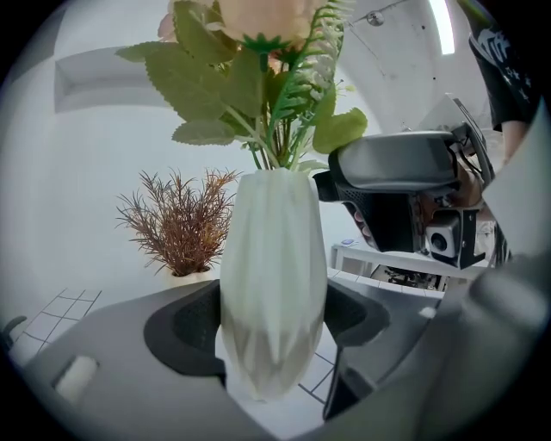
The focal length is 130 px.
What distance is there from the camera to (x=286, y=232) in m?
0.060

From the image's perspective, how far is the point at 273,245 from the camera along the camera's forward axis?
6.0 centimetres

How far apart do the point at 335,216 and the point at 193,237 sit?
0.903 m

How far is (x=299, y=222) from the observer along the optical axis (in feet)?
0.204

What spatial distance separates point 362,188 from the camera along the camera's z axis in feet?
0.202

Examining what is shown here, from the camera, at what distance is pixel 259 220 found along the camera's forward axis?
0.062 m

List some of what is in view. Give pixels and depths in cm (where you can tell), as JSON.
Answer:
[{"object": "dried red plant", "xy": [179, 226], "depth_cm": 18.5}, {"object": "white vase", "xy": [273, 276], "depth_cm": 5.8}, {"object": "flowers", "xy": [258, 77]}]

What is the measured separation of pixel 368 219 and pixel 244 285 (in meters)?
0.111

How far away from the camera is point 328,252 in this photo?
84.3cm

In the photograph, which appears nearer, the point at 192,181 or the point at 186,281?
the point at 186,281

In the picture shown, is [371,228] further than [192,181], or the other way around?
[192,181]

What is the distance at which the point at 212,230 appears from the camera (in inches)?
7.92

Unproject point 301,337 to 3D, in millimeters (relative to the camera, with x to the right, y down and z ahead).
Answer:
(15, 64, 55)

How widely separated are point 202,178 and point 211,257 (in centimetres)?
29.9

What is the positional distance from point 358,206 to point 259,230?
0.085 m

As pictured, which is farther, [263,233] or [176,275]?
[176,275]

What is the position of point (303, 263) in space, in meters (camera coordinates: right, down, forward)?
(0.015, 0.022, 0.060)

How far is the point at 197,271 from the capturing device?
0.673 feet
